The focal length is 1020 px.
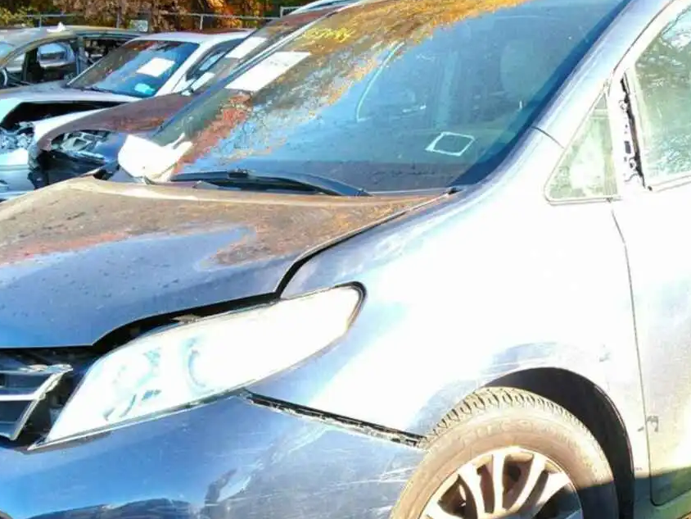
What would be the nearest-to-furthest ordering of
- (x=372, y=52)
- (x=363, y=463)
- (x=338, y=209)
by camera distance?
1. (x=363, y=463)
2. (x=338, y=209)
3. (x=372, y=52)

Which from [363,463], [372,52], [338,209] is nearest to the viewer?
[363,463]

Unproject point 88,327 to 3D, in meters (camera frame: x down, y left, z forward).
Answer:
(0.16, 0.57, 2.35)

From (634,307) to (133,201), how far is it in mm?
1468

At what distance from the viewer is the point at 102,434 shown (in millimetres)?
2210

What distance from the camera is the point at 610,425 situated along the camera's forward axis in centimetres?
267

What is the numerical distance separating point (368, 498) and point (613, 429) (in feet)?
2.64

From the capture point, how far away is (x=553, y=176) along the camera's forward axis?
8.70ft

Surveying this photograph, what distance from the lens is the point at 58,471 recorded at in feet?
7.18

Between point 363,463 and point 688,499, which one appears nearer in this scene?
point 363,463

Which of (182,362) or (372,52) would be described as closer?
(182,362)

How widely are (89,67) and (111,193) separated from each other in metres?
8.82

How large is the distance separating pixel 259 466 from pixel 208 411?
16 cm

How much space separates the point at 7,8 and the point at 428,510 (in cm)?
3068

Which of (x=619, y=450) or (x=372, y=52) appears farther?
(x=372, y=52)

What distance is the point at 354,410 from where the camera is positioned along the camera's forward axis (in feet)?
7.34

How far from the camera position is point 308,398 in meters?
2.21

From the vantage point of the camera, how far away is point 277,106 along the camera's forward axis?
139 inches

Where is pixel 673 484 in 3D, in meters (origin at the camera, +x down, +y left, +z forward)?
(0.64, -0.94, 2.81)

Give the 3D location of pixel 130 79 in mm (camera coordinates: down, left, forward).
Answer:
(-1728, 2064, 10610)

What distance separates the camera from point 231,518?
213cm

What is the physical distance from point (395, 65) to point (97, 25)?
21.7 meters

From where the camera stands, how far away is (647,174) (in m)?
2.80
